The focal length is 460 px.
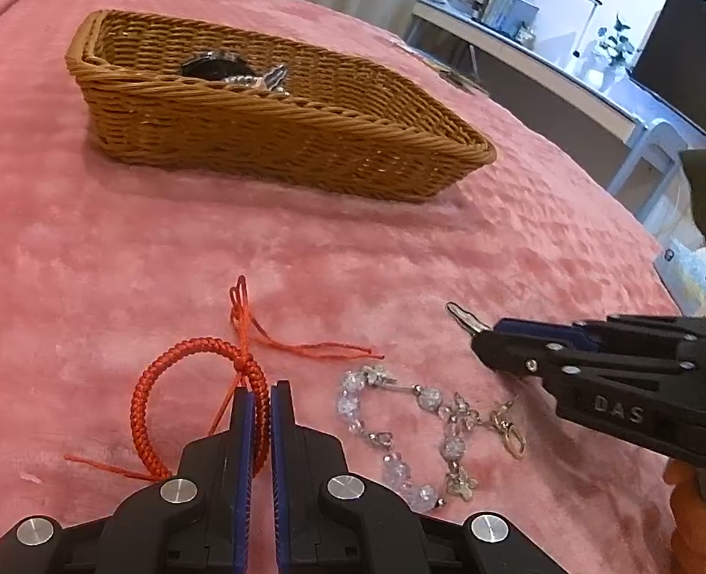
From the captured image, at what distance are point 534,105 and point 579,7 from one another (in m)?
0.638

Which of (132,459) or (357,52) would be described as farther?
(357,52)

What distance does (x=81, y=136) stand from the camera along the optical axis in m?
0.229

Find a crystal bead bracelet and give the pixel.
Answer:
[420,432]

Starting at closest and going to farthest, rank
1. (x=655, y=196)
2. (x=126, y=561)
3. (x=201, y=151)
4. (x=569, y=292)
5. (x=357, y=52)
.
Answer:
(x=126, y=561) → (x=201, y=151) → (x=569, y=292) → (x=357, y=52) → (x=655, y=196)

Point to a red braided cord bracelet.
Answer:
[160, 388]

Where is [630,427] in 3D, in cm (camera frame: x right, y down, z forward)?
(9.8, 4.6, 13.2)

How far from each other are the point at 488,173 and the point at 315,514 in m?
0.462

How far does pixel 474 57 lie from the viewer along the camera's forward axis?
2.161 m

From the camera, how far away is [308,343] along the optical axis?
0.183 metres

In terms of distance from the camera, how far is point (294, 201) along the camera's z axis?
0.869 feet

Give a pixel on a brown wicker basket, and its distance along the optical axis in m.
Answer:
(264, 132), 0.239 m

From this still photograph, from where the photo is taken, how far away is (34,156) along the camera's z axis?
0.197 metres

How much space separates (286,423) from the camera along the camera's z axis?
0.101 metres

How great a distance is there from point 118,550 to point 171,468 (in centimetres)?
6.7

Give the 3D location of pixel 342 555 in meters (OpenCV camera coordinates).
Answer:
(0.000, 0.044, 0.067)

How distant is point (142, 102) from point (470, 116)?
2.090ft

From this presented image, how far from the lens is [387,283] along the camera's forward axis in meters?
0.239

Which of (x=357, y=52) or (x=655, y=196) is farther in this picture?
(x=655, y=196)

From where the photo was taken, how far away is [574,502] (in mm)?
175
